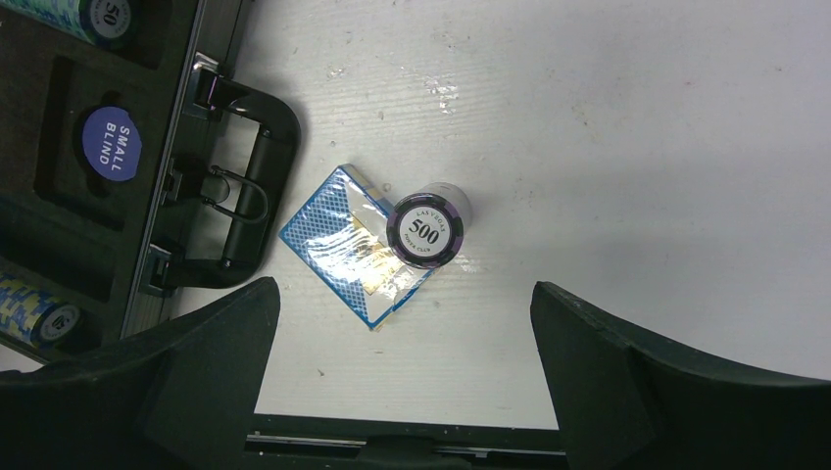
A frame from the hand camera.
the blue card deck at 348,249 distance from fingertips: 13.3 centimeters
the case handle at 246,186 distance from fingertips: 17.2 centimeters
